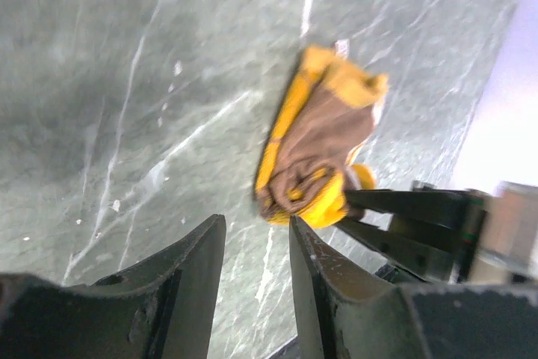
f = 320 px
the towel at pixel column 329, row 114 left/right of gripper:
Right.
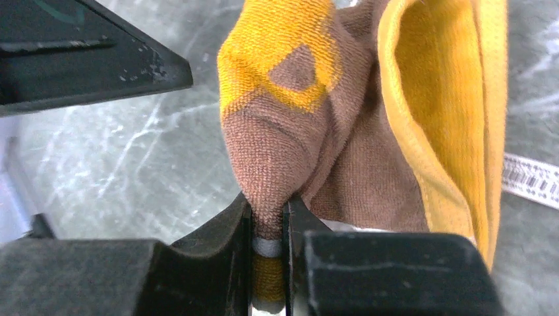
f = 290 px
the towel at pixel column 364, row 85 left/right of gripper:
Right.
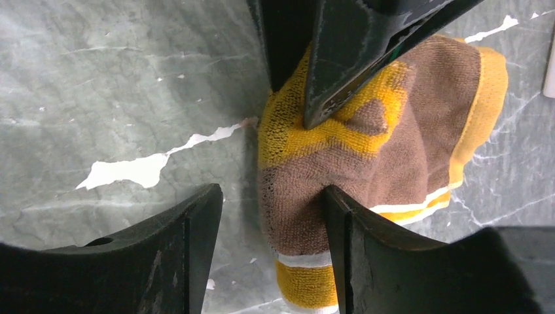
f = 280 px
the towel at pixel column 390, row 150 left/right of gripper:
Right.
